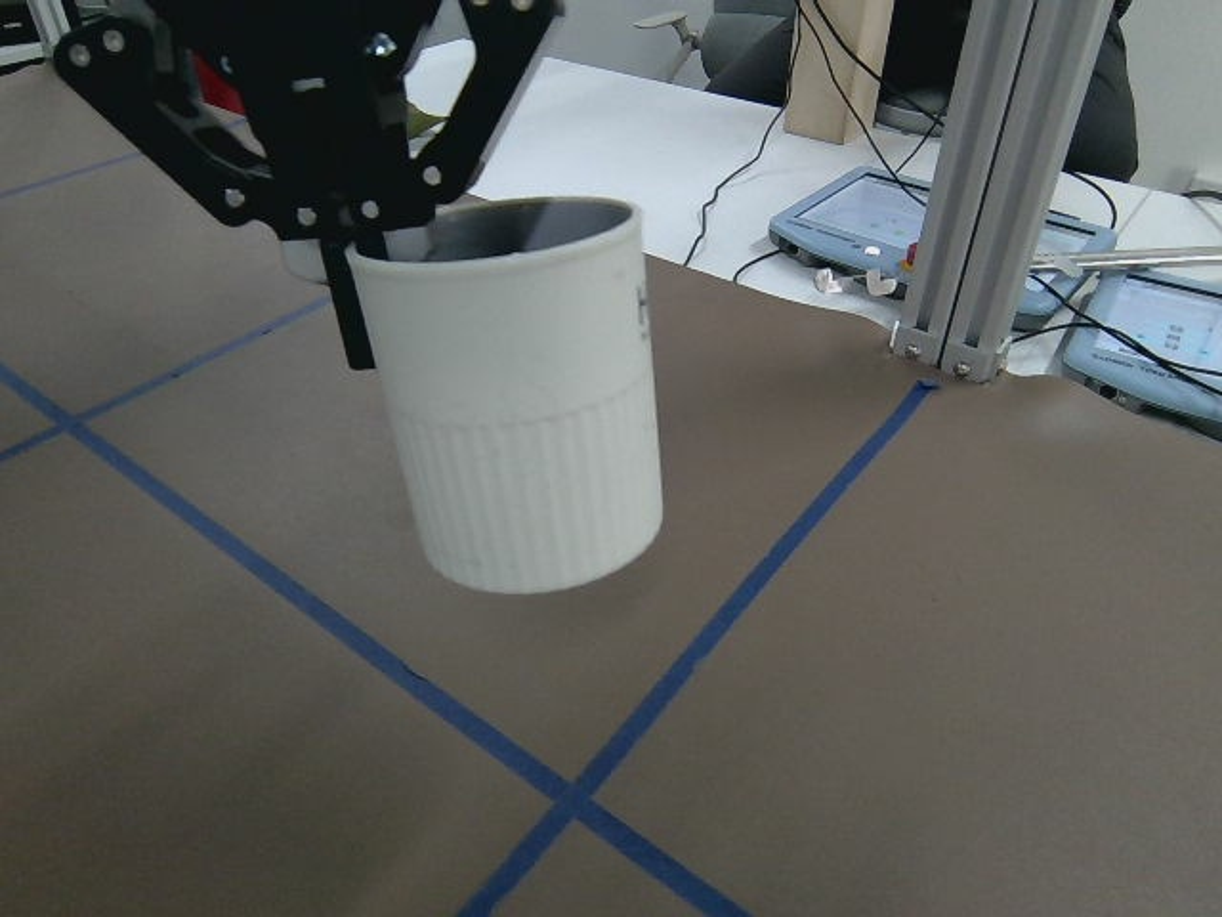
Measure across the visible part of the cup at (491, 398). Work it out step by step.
Physical size ~ 8.4 cm
Opposite edges: (387, 407), (654, 385)
Apparent size = sqrt((654 - 387)**2 + (407 - 385)**2) = 268 px
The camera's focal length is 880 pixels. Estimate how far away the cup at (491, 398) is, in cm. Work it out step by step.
Depth = focal length * physical size / apparent size = 880 * 8.4 / 268 = 27.6 cm
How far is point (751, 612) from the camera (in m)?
0.417
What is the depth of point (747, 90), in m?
1.388
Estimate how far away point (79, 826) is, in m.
0.334
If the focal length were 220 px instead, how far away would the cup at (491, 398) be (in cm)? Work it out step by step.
Depth = focal length * physical size / apparent size = 220 * 8.4 / 268 = 6.9 cm
